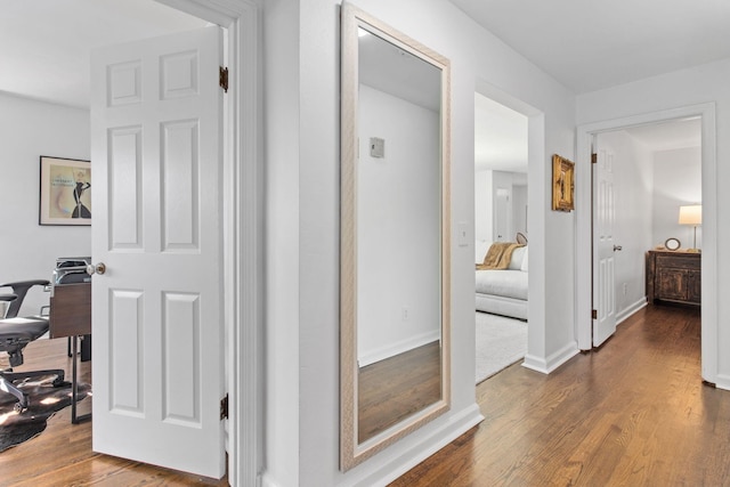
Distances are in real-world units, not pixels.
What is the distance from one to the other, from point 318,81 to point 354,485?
1.57 m

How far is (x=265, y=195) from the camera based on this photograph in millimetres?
1586

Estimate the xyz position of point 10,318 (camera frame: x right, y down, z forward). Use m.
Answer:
(-2.46, 0.52, 2.76)

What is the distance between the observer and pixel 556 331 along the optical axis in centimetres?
322

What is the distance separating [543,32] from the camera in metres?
2.39

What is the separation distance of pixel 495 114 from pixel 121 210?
12.1ft

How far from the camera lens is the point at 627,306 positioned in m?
4.89

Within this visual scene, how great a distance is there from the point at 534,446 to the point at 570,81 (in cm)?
274

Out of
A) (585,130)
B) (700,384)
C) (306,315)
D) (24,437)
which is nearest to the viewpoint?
(306,315)

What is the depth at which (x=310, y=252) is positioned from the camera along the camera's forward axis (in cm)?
143

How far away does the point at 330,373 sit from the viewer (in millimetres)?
1510

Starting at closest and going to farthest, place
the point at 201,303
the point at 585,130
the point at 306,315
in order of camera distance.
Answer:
the point at 306,315, the point at 201,303, the point at 585,130

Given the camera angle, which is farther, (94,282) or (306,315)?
(94,282)

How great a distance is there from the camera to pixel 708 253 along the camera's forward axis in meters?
2.82

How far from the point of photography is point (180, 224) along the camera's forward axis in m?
1.74

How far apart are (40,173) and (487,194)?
705 centimetres

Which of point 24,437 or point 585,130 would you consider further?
point 585,130

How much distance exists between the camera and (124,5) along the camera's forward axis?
2.18 metres

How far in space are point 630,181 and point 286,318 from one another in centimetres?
496

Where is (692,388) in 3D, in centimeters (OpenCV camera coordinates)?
(223, 99, 271)

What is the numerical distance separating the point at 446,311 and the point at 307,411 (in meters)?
0.88

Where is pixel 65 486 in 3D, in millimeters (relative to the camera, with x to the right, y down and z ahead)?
(-1250, 1014, 1662)

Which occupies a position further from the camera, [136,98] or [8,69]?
[8,69]
